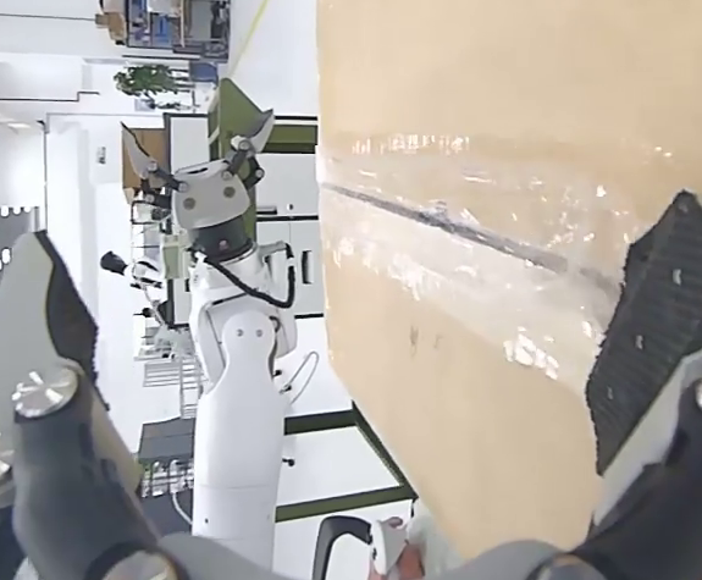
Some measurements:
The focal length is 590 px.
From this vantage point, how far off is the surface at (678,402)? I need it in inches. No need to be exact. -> 3
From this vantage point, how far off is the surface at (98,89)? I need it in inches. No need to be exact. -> 224
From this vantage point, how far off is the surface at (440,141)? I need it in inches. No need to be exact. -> 8
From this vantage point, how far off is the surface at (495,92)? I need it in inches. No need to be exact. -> 6
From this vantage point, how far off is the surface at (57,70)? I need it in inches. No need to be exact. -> 223
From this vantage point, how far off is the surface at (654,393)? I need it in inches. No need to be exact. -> 3
